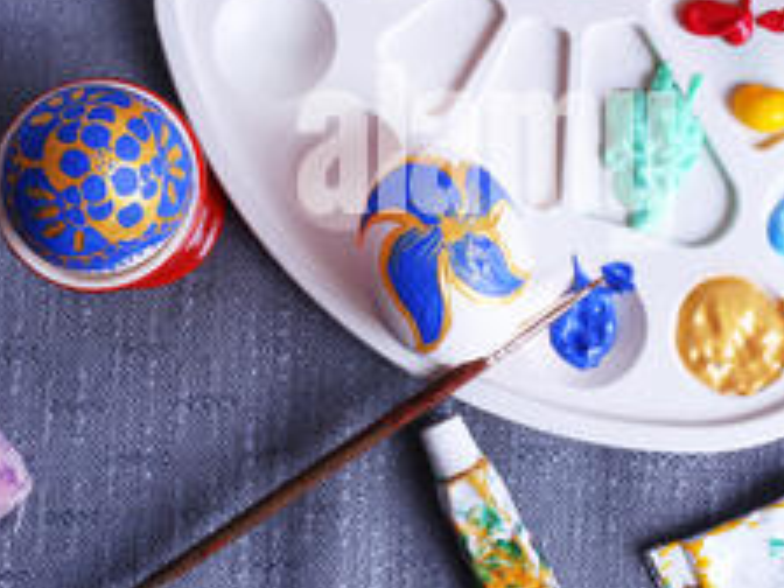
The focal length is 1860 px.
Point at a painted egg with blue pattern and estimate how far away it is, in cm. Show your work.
Location: (99, 183)
Endpoints: (5, 229), (190, 134)
Size in the image = √((190 − 5)² + (229 − 134)²) = 208 px
Actual size ≈ 5.0 cm
Distance from the camera = focal length × actual size ÷ size in the image = 1860 × 5.0 ÷ 208 = 44.7 cm
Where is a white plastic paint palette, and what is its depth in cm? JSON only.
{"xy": [537, 120], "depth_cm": 50.6}
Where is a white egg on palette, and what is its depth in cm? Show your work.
Location: (446, 257)
Endpoints: (418, 155), (477, 355)
Size in the image = √((477 − 418)² + (355 − 155)²) = 209 px
Actual size ≈ 5.2 cm
Distance from the camera = focal length × actual size ÷ size in the image = 1860 × 5.2 ÷ 209 = 46.3 cm
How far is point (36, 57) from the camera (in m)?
0.512
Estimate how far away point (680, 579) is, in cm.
50.3
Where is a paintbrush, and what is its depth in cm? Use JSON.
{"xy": [292, 488], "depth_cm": 48.9}
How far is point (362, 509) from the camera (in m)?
0.507
